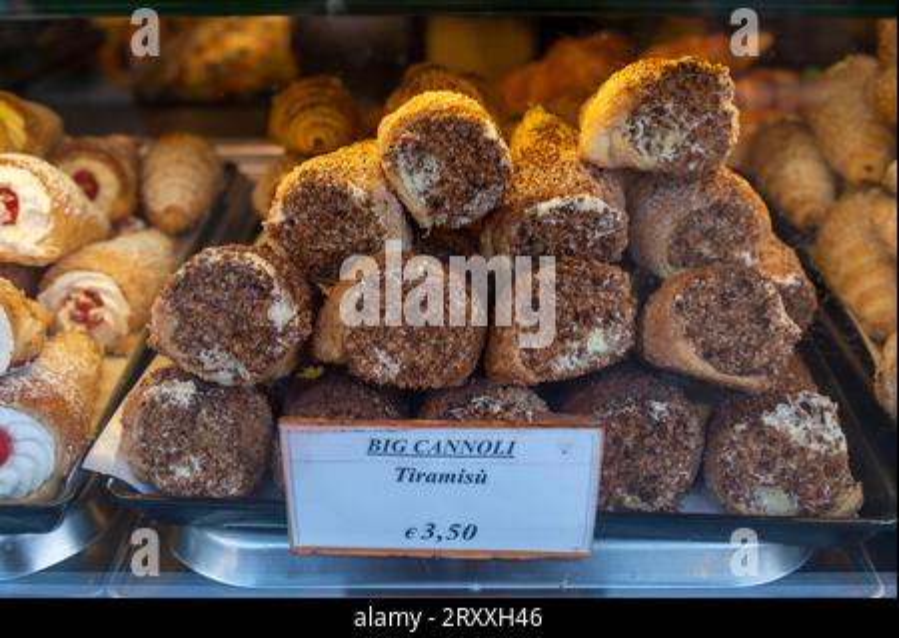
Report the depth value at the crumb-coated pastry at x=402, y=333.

Approximately 20 in.

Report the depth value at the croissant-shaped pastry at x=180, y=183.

Approximately 28 in.

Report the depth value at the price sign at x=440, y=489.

Approximately 21 in.

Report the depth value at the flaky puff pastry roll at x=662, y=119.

Approximately 21 in.

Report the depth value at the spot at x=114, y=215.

Approximately 28 in.

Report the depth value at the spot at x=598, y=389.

Approximately 22 in.

